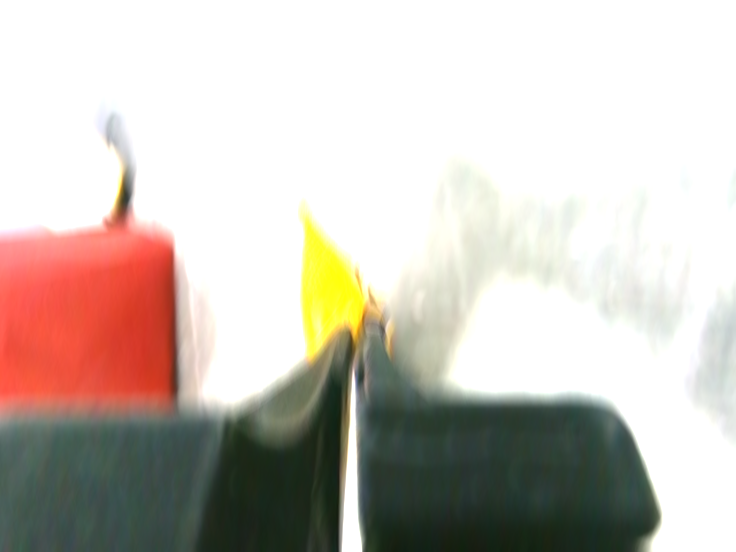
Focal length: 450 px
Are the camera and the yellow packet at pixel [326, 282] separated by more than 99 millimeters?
Yes.

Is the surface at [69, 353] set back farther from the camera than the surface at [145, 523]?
Yes.

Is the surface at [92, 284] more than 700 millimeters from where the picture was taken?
No.

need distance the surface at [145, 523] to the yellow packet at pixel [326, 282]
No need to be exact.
139 millimeters.

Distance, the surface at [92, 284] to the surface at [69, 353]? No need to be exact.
68 millimeters.

